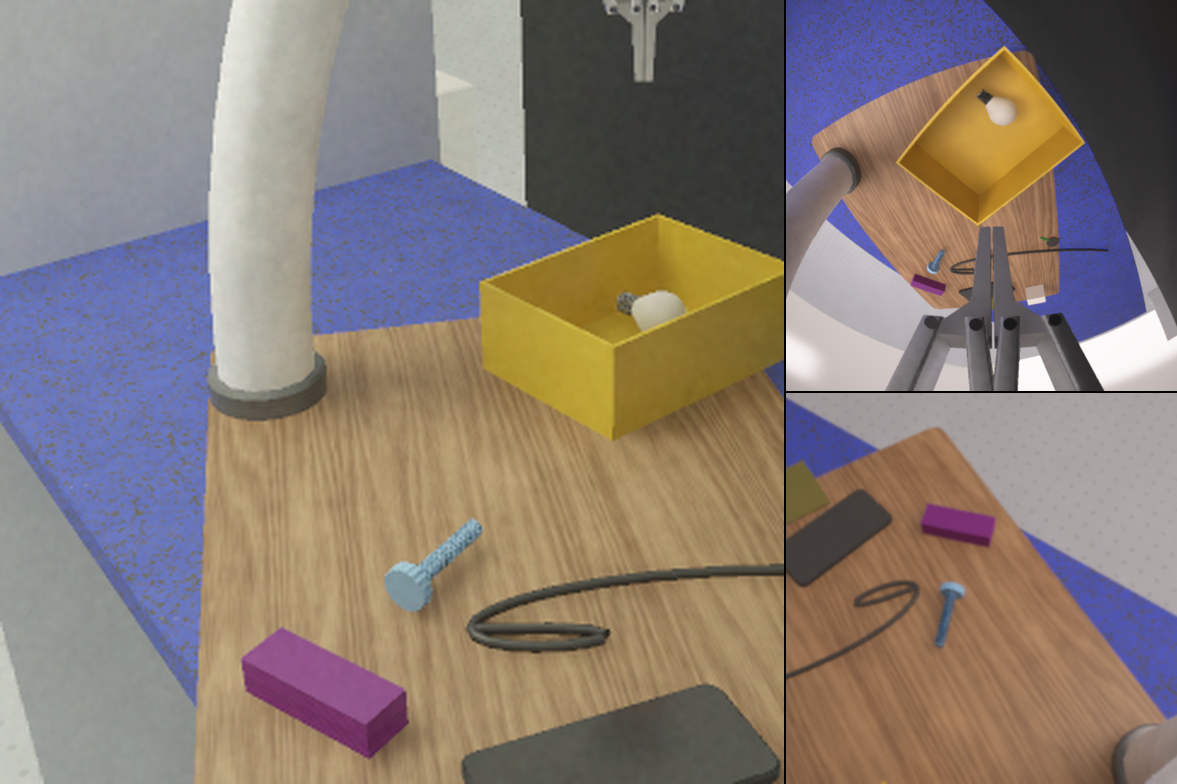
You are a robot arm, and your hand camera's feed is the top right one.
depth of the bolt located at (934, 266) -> 17.5 in
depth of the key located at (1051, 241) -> 16.2 in
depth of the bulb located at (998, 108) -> 9.3 in
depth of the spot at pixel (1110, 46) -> 8.8 in
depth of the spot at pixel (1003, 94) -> 10.1 in
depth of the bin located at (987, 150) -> 12.0 in
